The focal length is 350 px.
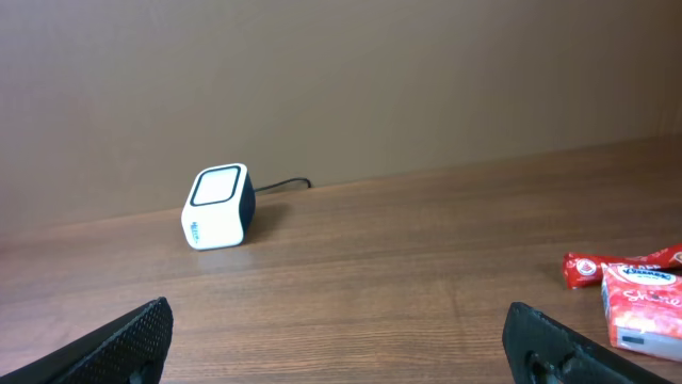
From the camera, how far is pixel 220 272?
1.499 feet

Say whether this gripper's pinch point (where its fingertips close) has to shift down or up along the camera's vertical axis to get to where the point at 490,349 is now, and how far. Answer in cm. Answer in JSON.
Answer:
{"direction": "down", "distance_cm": 9.6}

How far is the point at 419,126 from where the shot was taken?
0.591 m

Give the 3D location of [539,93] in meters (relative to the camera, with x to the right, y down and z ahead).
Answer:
(0.326, -0.157, 0.555)

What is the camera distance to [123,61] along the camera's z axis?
572 mm

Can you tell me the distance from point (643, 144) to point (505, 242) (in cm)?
36.1

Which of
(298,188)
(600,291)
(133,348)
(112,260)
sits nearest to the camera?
(133,348)

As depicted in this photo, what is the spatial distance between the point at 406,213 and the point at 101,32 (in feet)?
1.851

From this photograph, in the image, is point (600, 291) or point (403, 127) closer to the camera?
point (600, 291)

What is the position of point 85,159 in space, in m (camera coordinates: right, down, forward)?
(-0.483, -0.060, 0.657)

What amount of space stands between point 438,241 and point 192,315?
0.992ft

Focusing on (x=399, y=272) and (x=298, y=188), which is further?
(x=298, y=188)

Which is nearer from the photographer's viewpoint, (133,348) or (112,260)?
(133,348)

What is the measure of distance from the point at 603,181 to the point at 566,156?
0.102m

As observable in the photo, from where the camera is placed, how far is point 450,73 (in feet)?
1.803

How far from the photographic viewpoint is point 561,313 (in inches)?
11.86

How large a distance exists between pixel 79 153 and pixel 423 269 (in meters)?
0.665

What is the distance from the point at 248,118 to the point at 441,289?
16.83 inches

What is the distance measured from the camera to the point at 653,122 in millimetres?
563

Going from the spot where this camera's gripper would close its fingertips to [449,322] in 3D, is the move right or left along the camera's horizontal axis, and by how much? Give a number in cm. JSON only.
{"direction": "right", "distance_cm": 10.2}

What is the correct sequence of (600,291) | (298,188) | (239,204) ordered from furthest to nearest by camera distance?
(298,188) → (239,204) → (600,291)

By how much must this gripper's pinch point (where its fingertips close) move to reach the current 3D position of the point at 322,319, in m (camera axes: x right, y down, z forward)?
(-0.015, 0.095, 0.253)

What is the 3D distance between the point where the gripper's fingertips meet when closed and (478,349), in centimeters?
24.3

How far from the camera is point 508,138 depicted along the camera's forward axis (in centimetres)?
59.0

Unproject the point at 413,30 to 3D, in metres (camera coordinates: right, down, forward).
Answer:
(0.116, -0.244, 0.525)

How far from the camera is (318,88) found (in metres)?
0.573

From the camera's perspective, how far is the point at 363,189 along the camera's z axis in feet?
1.978
